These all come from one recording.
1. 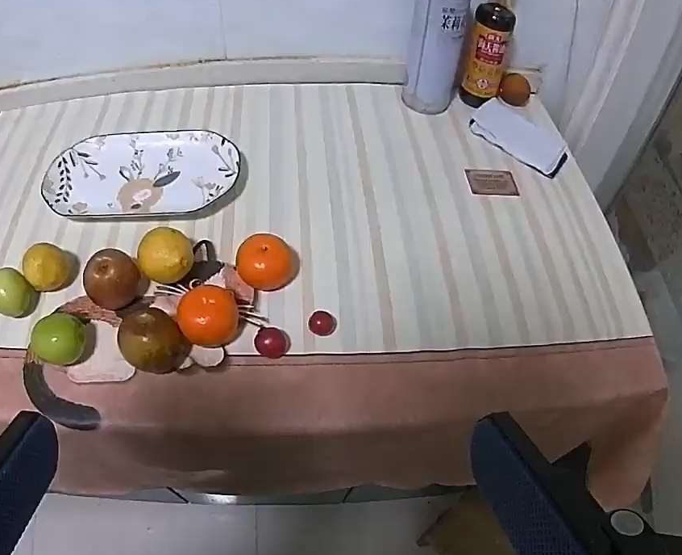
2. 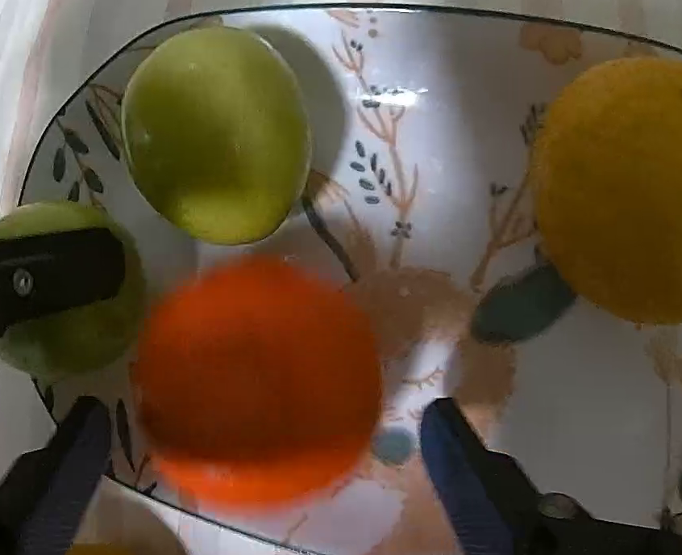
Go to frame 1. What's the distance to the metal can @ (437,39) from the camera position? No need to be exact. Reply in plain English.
Roughly 65 cm.
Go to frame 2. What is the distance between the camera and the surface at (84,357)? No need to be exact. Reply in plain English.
The camera is 11 cm from the surface at (84,357).
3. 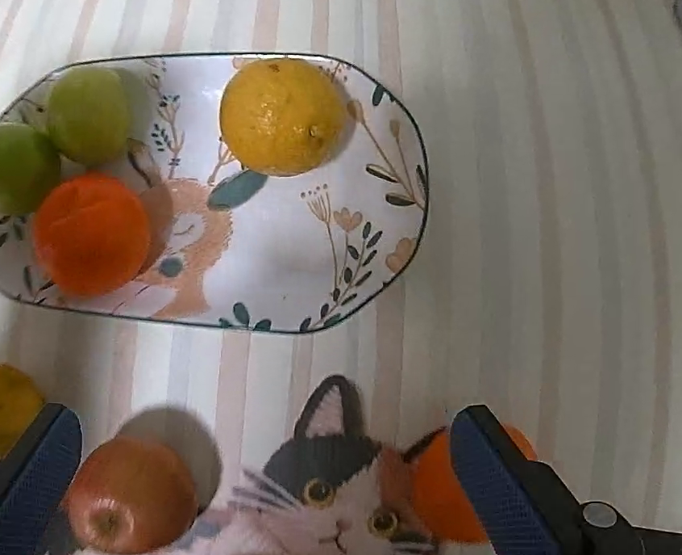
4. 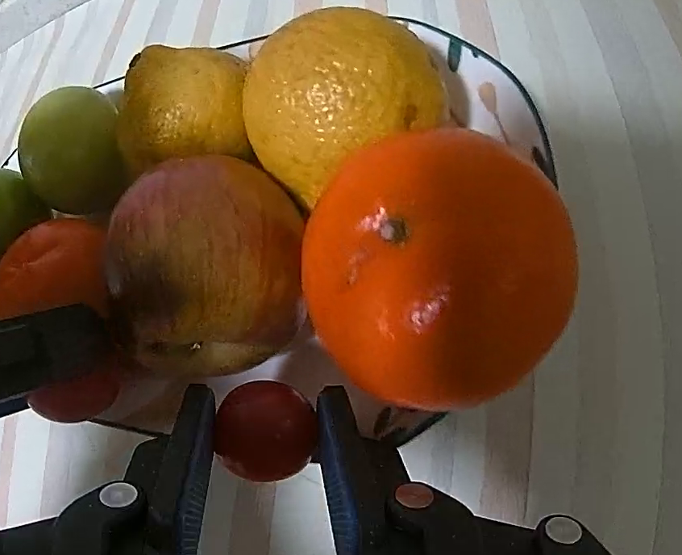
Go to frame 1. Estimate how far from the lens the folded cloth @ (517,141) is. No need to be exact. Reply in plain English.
The depth is 72 cm.
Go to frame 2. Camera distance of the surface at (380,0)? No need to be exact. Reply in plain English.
I'd estimate 16 cm.
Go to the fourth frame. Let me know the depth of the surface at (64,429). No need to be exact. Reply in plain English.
Around 19 cm.
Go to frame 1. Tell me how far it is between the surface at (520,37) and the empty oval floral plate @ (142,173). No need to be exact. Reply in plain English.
Straight line: 65 cm.
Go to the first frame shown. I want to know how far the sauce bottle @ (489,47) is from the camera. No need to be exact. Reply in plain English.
The camera is 69 cm from the sauce bottle @ (489,47).
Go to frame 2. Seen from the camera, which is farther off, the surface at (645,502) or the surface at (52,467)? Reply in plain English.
The surface at (645,502), it's more distant.
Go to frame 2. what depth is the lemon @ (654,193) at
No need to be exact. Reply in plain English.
Close to 8 cm.
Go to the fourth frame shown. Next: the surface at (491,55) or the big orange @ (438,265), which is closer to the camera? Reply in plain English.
The big orange @ (438,265) is nearer.
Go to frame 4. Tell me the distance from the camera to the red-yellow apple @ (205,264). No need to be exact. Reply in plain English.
Its depth is about 12 cm.
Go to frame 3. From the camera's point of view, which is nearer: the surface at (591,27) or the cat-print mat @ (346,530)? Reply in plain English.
Going with the cat-print mat @ (346,530).
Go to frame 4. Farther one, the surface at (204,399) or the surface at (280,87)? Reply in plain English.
The surface at (280,87) is the farther one.
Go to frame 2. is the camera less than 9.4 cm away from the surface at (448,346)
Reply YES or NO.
NO
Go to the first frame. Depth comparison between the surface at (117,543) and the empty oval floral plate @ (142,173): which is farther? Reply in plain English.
The surface at (117,543) lies farther out.
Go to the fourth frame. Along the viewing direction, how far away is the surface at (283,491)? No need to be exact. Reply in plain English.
The surface at (283,491) sits about 16 cm away.
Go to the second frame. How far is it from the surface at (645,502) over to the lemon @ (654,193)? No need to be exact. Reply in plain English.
About 10 cm apart.
